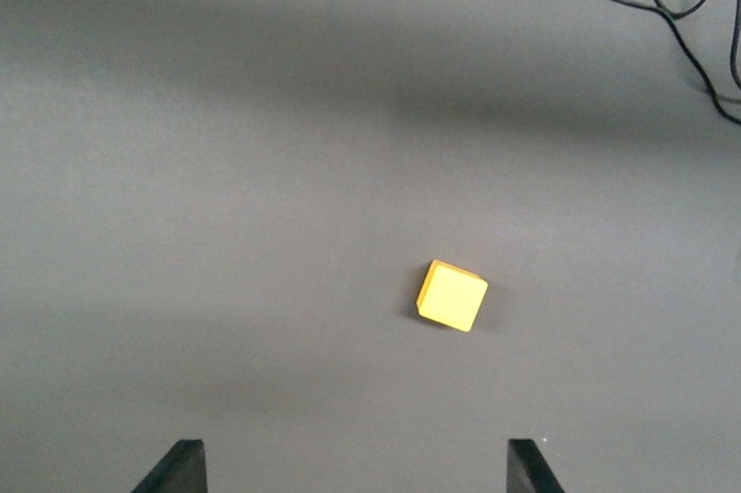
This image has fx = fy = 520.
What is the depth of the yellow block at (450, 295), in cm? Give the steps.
True size ≈ 5.5 cm
Edge pixels: (440, 324), (461, 268)
Size in pixels = √((461 - 440)² + (324 - 268)²) = 60 px
Distance = focal length × true size / size in pixels = 520 × 5.5 / 60 = 47.7 cm
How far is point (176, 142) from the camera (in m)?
0.505
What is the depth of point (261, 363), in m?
0.533
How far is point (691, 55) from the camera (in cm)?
49.0
